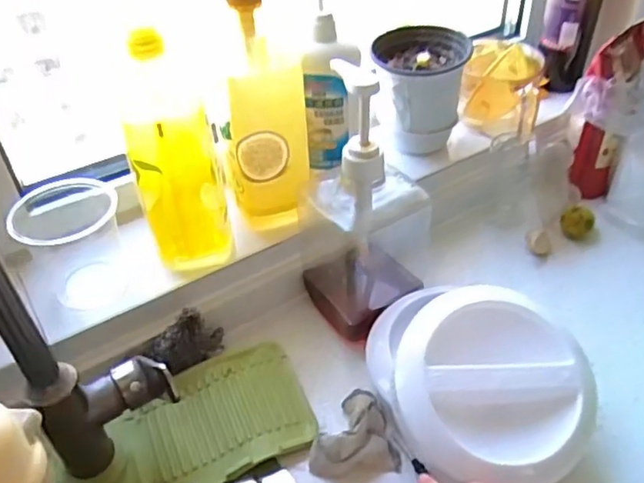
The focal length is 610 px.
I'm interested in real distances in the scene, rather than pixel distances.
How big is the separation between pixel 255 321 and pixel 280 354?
0.080m

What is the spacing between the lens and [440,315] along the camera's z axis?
0.549 meters

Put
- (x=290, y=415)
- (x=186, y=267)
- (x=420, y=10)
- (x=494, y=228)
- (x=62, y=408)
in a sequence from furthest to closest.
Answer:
(x=420, y=10) > (x=494, y=228) > (x=186, y=267) > (x=290, y=415) > (x=62, y=408)

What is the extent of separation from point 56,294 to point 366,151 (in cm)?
34.9

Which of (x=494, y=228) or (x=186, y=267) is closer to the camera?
(x=186, y=267)

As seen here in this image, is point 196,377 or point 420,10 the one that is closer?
point 196,377

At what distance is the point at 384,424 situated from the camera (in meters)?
0.577

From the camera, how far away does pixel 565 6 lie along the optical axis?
833 mm

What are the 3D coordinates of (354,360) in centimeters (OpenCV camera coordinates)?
(3.4, 12.6, 64.7)

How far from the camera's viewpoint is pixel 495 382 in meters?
0.532

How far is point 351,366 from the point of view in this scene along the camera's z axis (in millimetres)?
642

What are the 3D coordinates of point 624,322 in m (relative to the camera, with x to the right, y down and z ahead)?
(0.350, 0.094, 0.690)

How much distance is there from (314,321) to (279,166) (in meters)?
0.179

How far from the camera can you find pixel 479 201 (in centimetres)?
81.2

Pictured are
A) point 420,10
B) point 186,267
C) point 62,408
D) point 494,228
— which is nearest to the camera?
point 62,408

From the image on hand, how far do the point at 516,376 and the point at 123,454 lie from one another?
0.367m

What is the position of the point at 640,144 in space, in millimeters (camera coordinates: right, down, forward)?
(399, -122, 747)

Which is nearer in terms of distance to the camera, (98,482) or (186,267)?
(98,482)

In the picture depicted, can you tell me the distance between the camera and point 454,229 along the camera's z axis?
32.17 inches

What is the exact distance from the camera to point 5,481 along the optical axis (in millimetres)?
245

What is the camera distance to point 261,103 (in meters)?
0.620

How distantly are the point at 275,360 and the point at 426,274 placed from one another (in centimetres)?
23.9

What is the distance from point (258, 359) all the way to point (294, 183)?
0.194m
